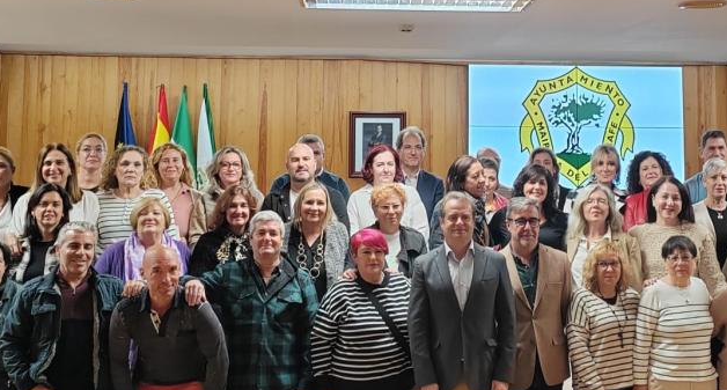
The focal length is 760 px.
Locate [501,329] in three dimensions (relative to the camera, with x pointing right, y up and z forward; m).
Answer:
(0.60, -0.58, 3.22)

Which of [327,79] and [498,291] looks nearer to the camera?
[498,291]

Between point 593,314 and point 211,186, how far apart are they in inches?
83.1

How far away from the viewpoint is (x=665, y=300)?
3330 millimetres

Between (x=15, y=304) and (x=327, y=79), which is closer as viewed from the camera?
(x=15, y=304)

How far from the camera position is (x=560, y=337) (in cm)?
336

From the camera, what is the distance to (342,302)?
331cm

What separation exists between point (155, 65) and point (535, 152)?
463 centimetres

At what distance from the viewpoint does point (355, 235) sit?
3369 mm

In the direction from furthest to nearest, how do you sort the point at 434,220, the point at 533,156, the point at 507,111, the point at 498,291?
the point at 507,111
the point at 533,156
the point at 434,220
the point at 498,291

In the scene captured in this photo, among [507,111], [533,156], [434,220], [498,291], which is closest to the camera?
[498,291]

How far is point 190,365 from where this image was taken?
3271mm

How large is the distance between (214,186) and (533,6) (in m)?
2.01

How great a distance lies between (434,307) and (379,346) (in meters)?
0.30

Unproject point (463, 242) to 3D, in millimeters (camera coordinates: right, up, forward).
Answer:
(438, -207, 3275)

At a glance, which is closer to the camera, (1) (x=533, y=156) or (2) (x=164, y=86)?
(1) (x=533, y=156)

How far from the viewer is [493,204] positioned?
14.8ft

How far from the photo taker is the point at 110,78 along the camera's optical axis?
807 cm

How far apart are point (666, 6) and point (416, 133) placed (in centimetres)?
160

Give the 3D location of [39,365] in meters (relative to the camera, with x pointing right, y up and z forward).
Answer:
(-1.27, -0.69, 3.21)

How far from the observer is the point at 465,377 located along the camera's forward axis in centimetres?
317

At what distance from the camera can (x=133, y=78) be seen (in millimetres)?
8058

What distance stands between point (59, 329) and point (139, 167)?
41.0 inches
